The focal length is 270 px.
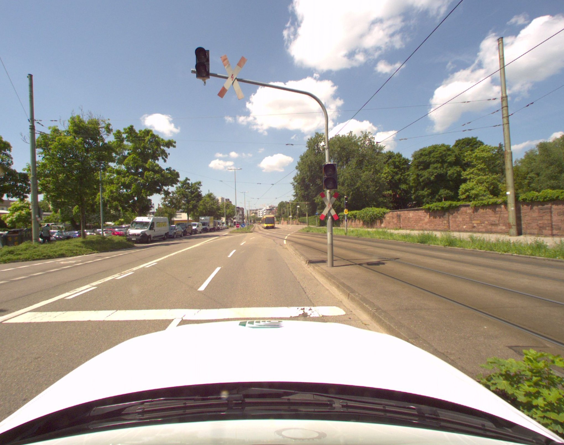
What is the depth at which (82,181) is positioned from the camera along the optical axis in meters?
17.6

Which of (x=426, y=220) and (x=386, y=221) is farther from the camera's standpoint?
(x=386, y=221)

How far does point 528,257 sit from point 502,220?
970cm

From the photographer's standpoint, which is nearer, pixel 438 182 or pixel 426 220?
pixel 426 220

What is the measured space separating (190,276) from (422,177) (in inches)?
3216

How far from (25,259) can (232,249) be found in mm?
10871

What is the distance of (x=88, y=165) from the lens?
17.0 metres

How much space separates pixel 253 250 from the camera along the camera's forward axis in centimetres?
1441

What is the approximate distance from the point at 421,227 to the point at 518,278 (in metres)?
19.9

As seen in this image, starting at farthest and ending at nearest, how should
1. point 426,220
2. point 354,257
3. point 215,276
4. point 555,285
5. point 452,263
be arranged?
point 426,220
point 354,257
point 452,263
point 215,276
point 555,285

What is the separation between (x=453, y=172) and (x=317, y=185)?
137ft

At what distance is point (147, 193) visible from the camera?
26498 mm

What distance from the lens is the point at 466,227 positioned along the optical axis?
19.9 metres

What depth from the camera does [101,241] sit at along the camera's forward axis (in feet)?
61.6

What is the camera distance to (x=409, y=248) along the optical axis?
42.2 ft

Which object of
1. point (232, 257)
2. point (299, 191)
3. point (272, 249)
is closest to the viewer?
point (232, 257)

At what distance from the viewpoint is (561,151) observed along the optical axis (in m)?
58.8

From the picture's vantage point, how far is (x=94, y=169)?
1849 cm

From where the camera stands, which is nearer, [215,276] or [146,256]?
[215,276]

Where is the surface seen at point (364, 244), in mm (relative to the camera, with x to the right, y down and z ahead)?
(4455, 1207, 15253)

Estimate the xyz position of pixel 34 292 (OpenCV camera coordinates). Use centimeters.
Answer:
(-573, 160, 569)

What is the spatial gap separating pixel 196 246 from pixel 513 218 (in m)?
18.4

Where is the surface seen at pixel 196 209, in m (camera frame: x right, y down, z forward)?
(-16.10, -2.38, 48.63)
